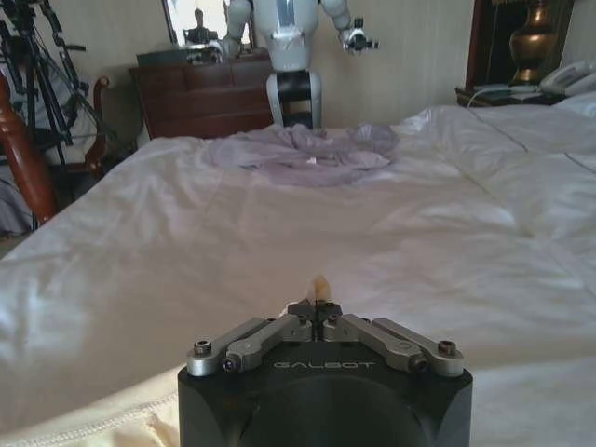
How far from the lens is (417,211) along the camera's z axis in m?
0.723

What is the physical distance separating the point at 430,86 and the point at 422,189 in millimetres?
2804

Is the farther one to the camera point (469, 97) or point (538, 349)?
point (469, 97)

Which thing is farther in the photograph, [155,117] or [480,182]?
[155,117]

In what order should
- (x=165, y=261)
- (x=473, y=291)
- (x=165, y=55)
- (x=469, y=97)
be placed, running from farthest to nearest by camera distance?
(x=165, y=55), (x=469, y=97), (x=165, y=261), (x=473, y=291)

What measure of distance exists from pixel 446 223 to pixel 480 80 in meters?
2.998

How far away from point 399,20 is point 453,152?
2489 mm

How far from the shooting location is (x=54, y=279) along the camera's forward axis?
0.626m

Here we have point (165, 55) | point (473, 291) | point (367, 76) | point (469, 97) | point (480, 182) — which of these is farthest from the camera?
point (367, 76)

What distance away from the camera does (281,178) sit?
0.970 m

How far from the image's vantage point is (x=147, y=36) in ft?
9.872

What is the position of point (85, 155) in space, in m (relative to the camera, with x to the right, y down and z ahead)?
(-1.574, -0.527, 2.730)

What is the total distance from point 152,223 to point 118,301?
291 millimetres

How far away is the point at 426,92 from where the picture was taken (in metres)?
3.246

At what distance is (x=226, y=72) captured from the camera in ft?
8.969

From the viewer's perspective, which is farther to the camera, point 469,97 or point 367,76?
point 367,76

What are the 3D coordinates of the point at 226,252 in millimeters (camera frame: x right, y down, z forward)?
(-123, 49, 670)

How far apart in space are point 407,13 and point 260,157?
2.637 metres

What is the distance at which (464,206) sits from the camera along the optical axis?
724 mm

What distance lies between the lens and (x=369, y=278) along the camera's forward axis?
1.838 feet

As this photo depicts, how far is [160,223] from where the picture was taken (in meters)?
0.805

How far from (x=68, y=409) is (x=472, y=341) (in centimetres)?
47.7

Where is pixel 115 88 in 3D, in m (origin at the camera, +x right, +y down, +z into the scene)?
(-1.302, -0.997, 2.633)
